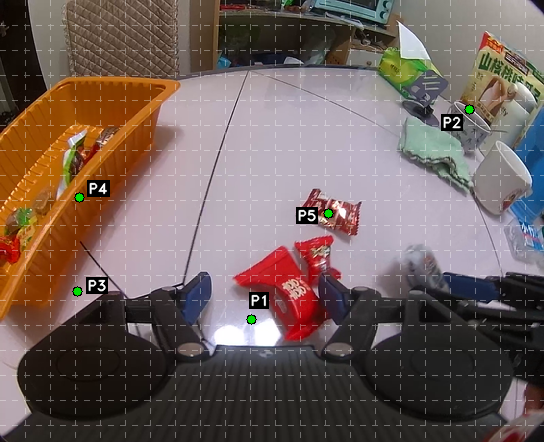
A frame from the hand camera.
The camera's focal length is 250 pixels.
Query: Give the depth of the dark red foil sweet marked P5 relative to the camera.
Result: It's roughly 21.8 centimeters from the lens.
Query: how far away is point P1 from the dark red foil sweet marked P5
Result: Roughly 11.1 centimeters.
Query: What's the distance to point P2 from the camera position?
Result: Point P2 sits about 33.7 centimeters away.
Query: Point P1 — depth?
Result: Depth: 16.8 centimeters.
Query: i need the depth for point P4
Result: Around 15.2 centimeters.
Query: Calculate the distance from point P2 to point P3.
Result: Straight line: 63.1 centimeters.
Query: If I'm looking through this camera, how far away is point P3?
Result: Looks like 15.7 centimeters.
